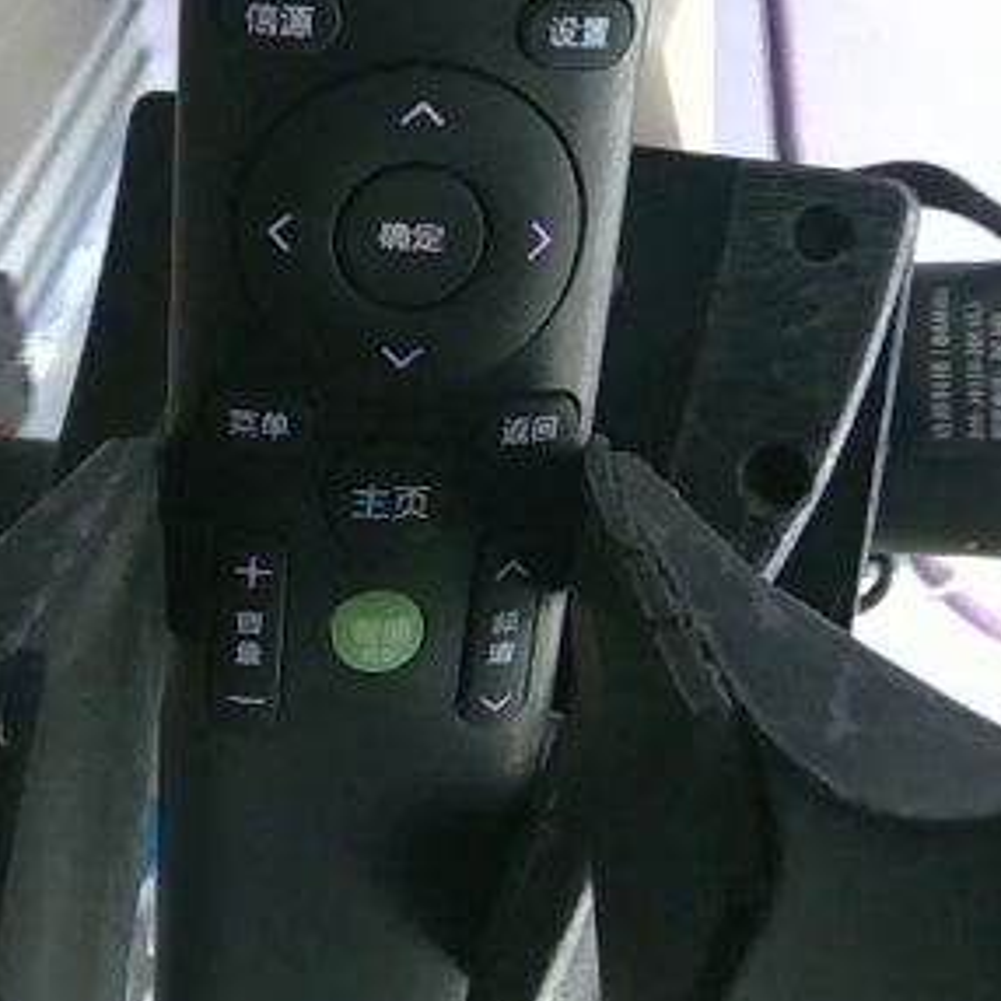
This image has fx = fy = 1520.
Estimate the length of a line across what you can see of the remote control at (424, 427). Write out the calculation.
Actual span ≈ 3.5 cm
Edges: (170, 418), (583, 434)
Span in pixels = √((583 − 170)² + (434 − 418)²) = 413 px
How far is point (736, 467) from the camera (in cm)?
18.3
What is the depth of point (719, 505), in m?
0.18
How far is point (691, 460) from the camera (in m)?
0.18
